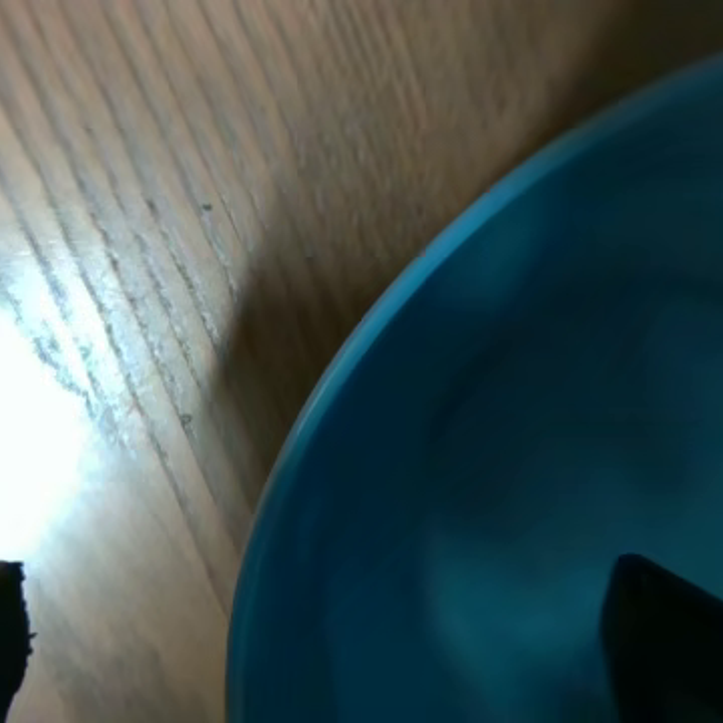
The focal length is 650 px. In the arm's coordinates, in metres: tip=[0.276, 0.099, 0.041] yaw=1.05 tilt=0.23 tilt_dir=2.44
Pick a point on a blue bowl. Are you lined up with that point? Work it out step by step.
Blue bowl: pixel (619, 342)
Where the gripper would land: (287, 456)
Error right in the picture ≈ 0.071 m
Error up in the picture ≈ 0.028 m
Picture right, in the arm's axes = (cos(yaw), sin(yaw)) = (cos(1.05), sin(1.05)) = (0.498, 0.867)
Picture up, in the arm's axes = (-sin(yaw), cos(yaw)) = (-0.867, 0.498)
Move = error right × picture right + error up × picture up = 0.071 × (0.498, 0.867) + 0.028 × (-0.867, 0.498) = (0.011, 0.076) m
New position = tip + move = (0.276, 0.099) + (0.011, 0.076) = (0.287, 0.175) m
Length of the move = √(0.011² + 0.076²) = 0.077 m
Lined up (within 0.02 m)? 0.077 ≥ 0.02, so no
